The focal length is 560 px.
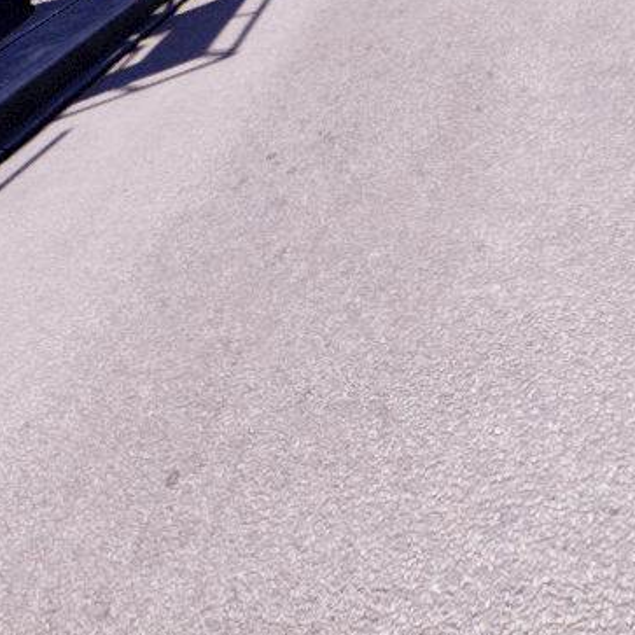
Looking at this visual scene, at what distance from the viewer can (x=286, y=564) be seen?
49.1 inches

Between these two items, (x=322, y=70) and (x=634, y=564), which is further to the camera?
(x=322, y=70)

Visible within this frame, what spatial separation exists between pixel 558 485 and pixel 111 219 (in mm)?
2842

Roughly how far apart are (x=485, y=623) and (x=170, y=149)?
3464mm

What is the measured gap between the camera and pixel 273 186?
2.78m

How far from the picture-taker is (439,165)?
231 cm

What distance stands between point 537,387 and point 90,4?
12790 mm

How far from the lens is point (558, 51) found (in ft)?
8.72

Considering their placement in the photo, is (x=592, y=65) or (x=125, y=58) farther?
(x=125, y=58)

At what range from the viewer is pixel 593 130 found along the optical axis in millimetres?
2048

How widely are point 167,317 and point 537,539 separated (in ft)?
5.40

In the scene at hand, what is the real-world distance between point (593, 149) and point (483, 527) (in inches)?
58.6

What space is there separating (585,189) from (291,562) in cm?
148

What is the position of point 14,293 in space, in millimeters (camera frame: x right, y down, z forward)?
(-1484, -102, 3038)

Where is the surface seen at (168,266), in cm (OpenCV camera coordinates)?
(-63, -21, 259)

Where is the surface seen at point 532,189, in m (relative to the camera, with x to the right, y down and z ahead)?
(0.76, -0.44, 1.93)

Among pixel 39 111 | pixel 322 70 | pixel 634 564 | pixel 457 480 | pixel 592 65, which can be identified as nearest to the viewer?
pixel 634 564

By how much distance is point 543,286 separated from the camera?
156cm

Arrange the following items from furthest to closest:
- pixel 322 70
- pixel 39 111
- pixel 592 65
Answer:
1. pixel 39 111
2. pixel 322 70
3. pixel 592 65

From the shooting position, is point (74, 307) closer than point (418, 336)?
No

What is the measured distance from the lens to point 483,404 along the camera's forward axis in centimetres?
134

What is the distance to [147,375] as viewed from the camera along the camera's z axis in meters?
2.03

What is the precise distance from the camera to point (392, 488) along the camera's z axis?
1274mm
